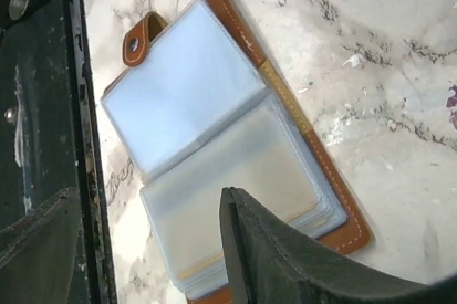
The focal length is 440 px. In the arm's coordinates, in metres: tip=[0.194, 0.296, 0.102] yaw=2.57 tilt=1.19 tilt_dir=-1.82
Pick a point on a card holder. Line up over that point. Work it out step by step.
Card holder: pixel (154, 40)
Spot straight below the gripper: (268, 209)
Offset right in the image ~ -0.048 m
Offset up in the image ~ 0.095 m
Image right, in the arm's axes = (cos(yaw), sin(yaw)) = (cos(2.57), sin(2.57)) = (-0.841, 0.541)
Image up, in the arm's axes = (-sin(yaw), cos(yaw)) = (-0.541, -0.841)
Move = offset right * image right + offset up * image up = -0.048 * (-0.841, 0.541) + 0.095 * (-0.541, -0.841) = (-0.011, -0.106) m
New position = tip + move = (0.194, 0.296) + (-0.011, -0.106) = (0.183, 0.190) m
Distance to move = sqrt((-0.011)**2 + (-0.106)**2) = 0.107 m
Lined up before the move (within 0.02 m)? 0.107 >= 0.02, so no
